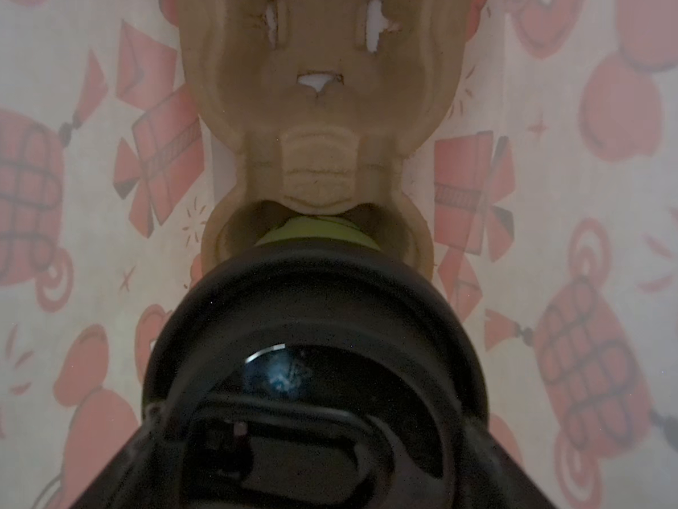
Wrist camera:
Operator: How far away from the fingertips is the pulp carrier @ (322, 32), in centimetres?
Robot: 12.2
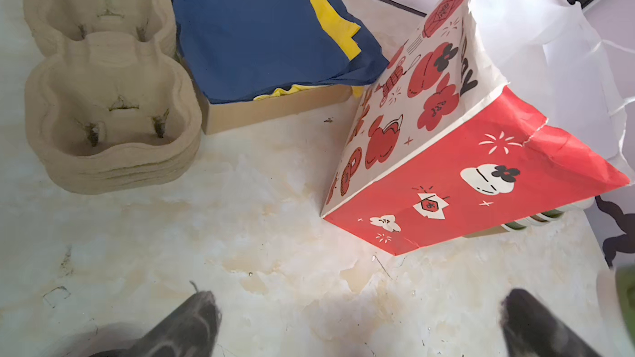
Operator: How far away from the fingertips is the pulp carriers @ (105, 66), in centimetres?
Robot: 28.0
